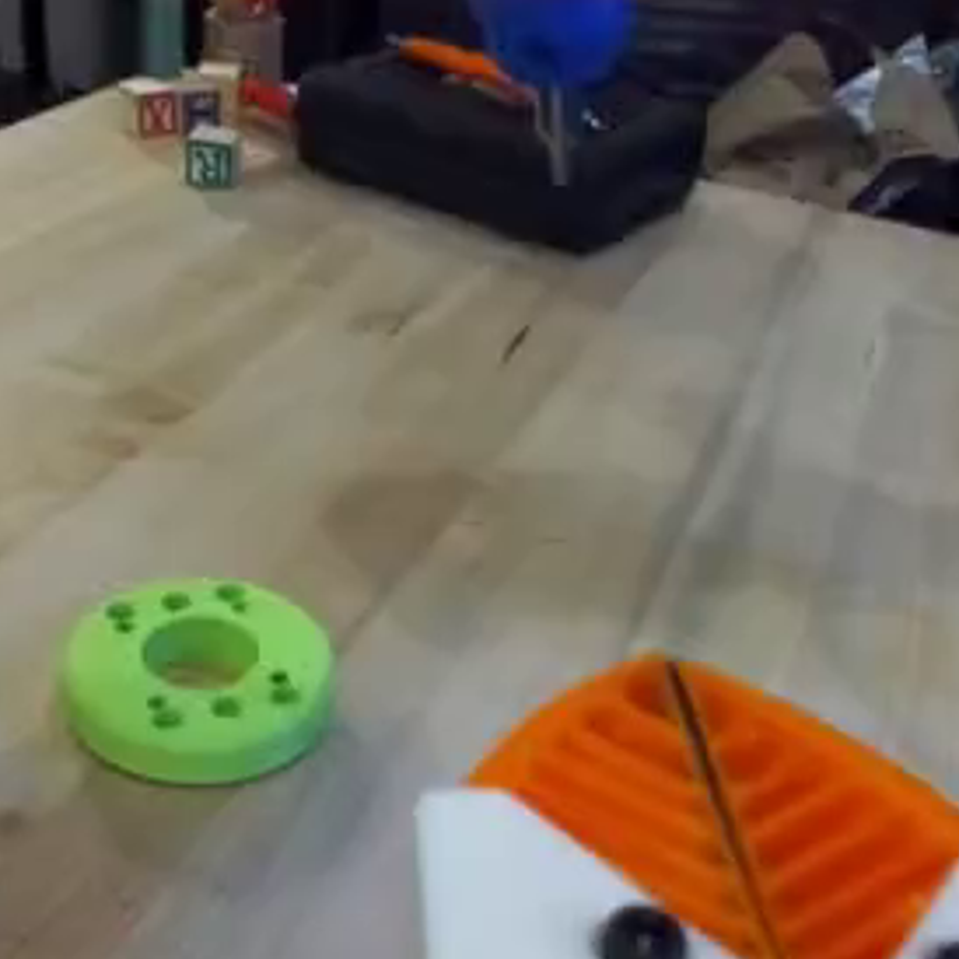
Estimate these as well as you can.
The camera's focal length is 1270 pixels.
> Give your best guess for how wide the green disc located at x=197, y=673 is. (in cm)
8.5 cm.
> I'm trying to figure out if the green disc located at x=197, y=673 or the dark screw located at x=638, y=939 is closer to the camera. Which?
The dark screw.
